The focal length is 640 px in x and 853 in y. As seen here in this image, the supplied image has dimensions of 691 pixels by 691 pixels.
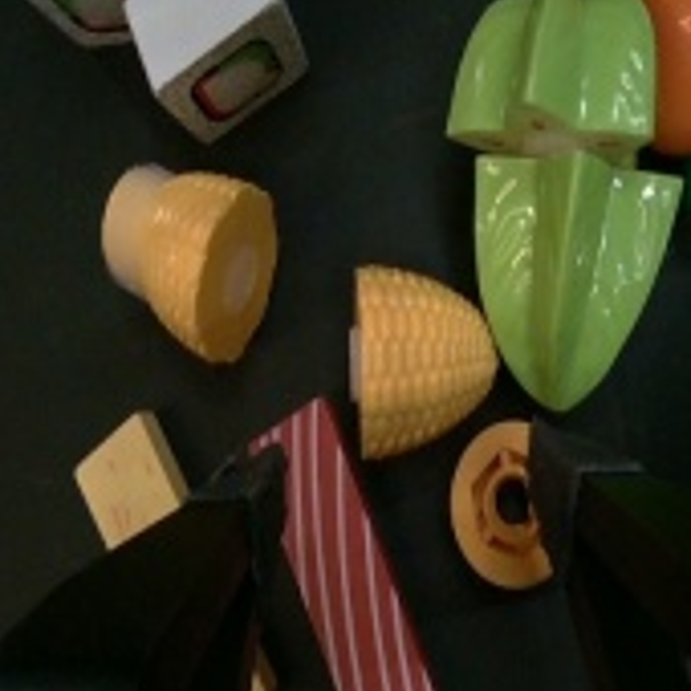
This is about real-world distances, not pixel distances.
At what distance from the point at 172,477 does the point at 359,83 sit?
0.107m

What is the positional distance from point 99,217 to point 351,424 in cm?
9.9

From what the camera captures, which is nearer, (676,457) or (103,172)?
(676,457)

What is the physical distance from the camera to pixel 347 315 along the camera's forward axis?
19.5 centimetres

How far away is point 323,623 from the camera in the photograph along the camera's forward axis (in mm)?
176

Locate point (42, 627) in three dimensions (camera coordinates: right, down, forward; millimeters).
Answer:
(-37, 26, 79)

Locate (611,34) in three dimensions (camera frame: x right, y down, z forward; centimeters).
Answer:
(6.1, -5.3, 14.4)

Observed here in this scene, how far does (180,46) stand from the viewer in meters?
0.172

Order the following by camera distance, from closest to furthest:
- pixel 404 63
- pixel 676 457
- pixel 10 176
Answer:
pixel 676 457, pixel 404 63, pixel 10 176

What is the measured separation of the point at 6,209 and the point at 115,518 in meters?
0.092

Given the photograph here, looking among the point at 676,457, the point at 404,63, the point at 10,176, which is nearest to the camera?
the point at 676,457

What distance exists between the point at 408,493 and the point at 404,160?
0.075m

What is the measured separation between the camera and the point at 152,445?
0.633ft

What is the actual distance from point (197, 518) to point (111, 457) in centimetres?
9.9

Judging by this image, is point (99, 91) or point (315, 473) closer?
point (315, 473)

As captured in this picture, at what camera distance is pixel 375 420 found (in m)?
0.158

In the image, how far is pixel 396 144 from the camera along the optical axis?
0.195 meters

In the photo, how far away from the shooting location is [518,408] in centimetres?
18.2

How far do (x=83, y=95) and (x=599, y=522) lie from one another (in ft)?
0.636

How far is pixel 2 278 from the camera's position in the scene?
0.222m

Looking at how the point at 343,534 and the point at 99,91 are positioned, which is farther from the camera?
the point at 99,91

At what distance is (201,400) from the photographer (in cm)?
20.3

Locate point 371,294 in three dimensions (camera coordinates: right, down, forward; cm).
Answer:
(0.7, -0.9, 16.1)
